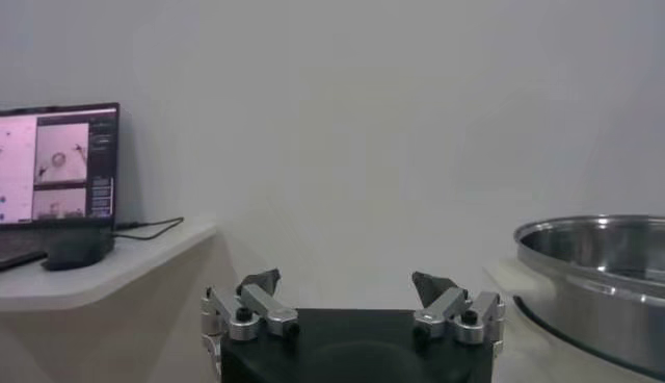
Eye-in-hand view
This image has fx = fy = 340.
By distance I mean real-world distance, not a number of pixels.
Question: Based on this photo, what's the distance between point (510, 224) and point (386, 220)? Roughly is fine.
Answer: 9 inches

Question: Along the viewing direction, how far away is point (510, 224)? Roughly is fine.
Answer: 25 inches

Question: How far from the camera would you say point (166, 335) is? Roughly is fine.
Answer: 29 inches

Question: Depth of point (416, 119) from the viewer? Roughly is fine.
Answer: 25 inches

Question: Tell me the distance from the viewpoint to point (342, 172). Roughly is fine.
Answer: 26 inches

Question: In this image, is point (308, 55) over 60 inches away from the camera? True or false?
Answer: false

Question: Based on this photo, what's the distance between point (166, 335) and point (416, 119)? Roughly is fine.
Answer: 27 inches

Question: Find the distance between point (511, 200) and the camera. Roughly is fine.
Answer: 25 inches

